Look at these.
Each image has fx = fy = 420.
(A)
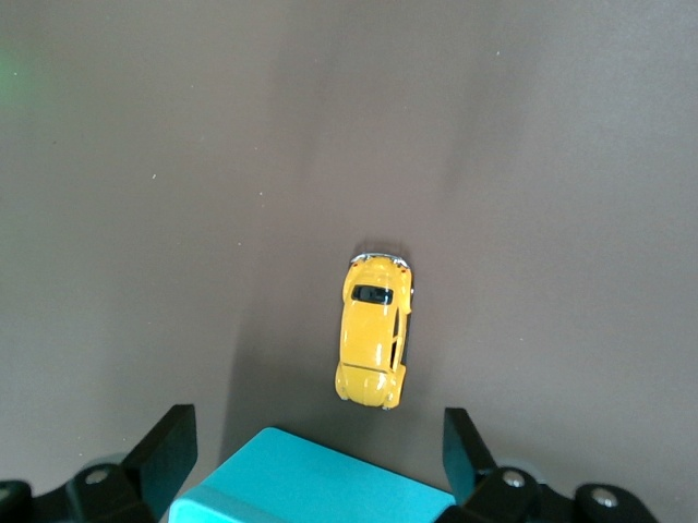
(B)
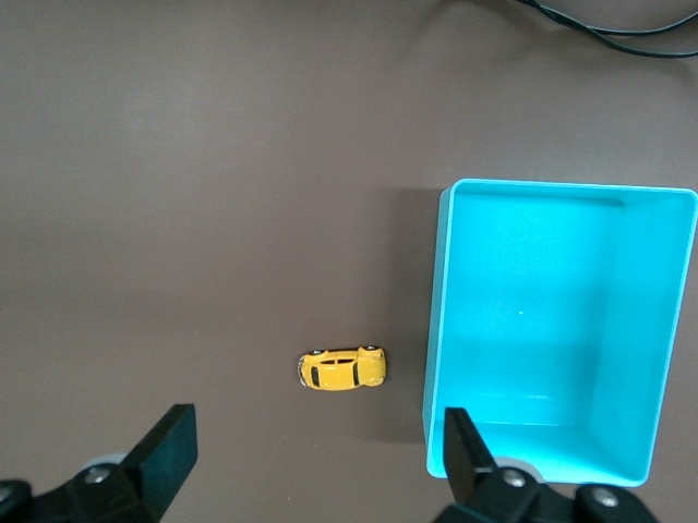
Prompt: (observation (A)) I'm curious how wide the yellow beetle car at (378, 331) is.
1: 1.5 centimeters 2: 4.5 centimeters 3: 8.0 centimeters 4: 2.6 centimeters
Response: 2: 4.5 centimeters

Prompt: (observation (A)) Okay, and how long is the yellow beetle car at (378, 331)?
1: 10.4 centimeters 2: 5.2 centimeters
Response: 1: 10.4 centimeters

